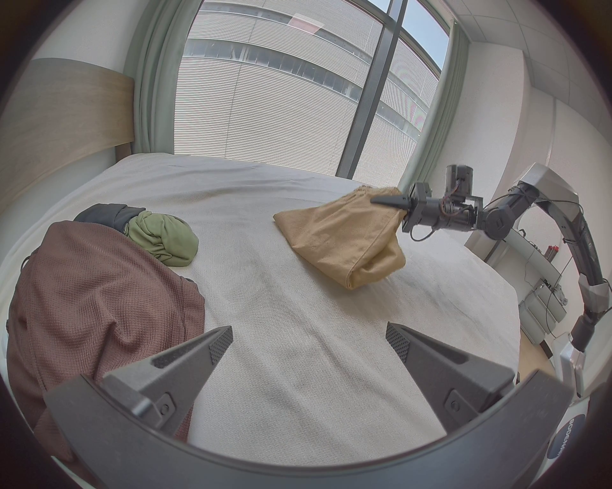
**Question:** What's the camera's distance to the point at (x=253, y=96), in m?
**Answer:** 0.828 m.

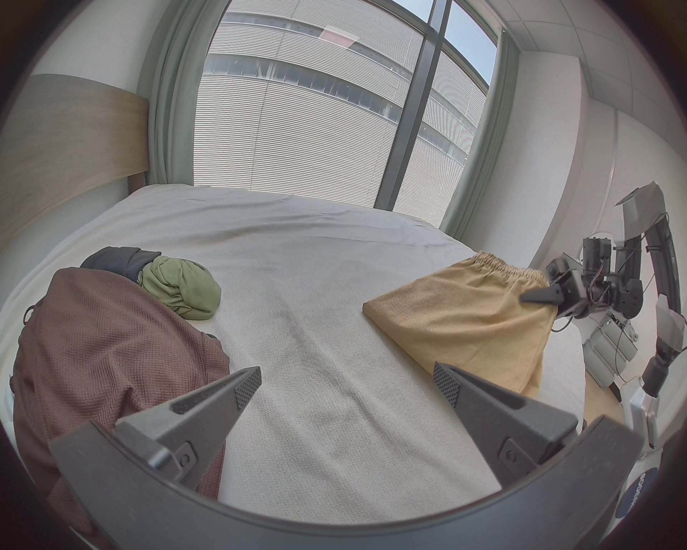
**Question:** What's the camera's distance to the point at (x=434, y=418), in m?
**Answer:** 0.172 m.

